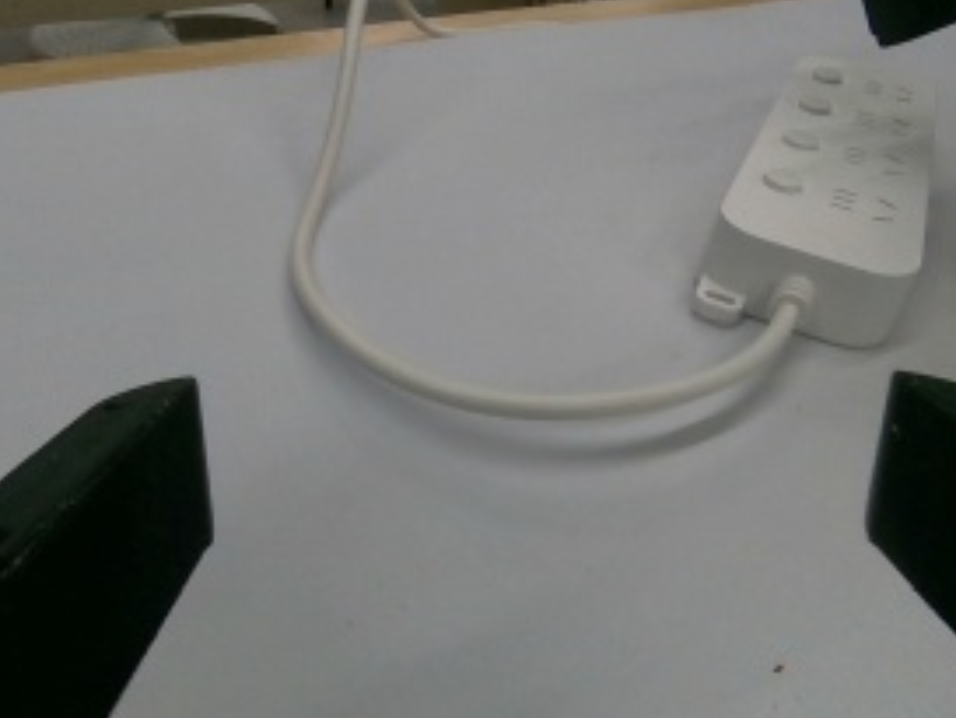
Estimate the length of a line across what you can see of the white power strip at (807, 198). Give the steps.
True span ≈ 6.5 cm
Edges: (739, 175), (921, 236)
Span in the image = √((921 − 739)² + (236 − 175)²) = 192 px
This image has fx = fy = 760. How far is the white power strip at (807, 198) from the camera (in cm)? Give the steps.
Depth = focal length × true span ÷ span in the image = 760 × 6.5 ÷ 192 = 25.7 cm
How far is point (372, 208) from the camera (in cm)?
30.8
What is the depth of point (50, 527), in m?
0.066
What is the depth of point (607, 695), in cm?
16.4
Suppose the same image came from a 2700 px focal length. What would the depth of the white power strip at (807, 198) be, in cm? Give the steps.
Depth = focal length × true span ÷ span in the image = 2700 × 6.5 ÷ 192 = 91.4 cm
